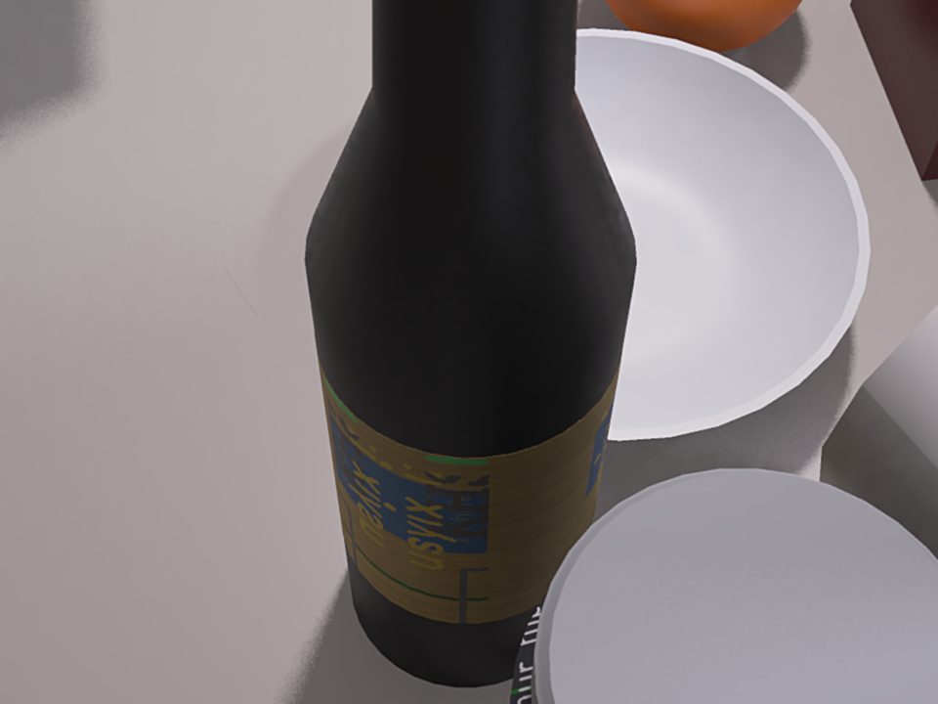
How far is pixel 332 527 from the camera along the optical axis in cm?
38.0

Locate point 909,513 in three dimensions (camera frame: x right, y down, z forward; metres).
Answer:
(0.083, 0.030, 0.269)

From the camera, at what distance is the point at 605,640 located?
20.1cm

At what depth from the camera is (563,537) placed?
304 millimetres

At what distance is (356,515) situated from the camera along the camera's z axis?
30.4 centimetres

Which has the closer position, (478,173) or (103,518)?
(478,173)

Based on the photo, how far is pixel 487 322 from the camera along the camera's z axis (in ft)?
0.763

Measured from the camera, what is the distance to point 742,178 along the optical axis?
1.422ft

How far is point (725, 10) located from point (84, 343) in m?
0.217

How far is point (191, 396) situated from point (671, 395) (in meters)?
0.135

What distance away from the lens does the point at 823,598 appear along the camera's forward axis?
205mm

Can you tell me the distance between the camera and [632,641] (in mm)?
201

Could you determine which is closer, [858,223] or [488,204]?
[488,204]

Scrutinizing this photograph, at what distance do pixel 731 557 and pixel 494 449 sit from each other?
6.1 cm

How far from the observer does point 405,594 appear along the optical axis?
1.039 feet

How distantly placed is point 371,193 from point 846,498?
0.087 m

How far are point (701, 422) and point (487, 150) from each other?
6.60 inches

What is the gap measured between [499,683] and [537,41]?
201 millimetres

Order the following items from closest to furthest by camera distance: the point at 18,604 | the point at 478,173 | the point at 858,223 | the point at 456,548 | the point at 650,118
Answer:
the point at 478,173
the point at 456,548
the point at 18,604
the point at 858,223
the point at 650,118

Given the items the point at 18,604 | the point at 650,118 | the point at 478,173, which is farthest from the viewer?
the point at 650,118

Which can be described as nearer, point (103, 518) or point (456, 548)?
point (456, 548)

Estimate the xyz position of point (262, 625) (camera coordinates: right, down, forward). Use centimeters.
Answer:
(-5.3, 7.0, 36.4)

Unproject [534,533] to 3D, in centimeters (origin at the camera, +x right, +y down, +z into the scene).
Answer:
(1.4, 3.7, 29.2)
